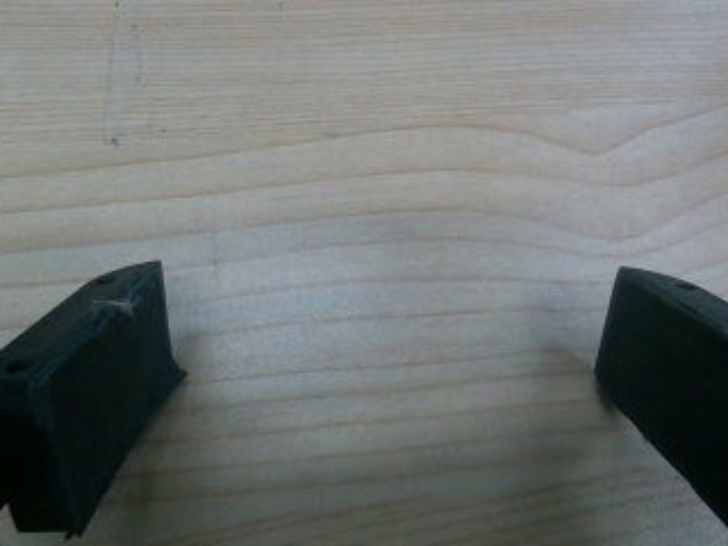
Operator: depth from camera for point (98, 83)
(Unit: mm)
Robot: Its depth is about 131 mm.
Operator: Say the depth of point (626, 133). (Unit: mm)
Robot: About 132 mm from the camera.
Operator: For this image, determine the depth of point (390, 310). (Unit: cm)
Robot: That's 10.6 cm.
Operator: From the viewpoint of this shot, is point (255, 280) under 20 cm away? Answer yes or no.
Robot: Yes.
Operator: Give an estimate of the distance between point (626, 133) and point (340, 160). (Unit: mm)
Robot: Roughly 75 mm.
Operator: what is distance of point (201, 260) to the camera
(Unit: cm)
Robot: Looks like 10.9 cm.
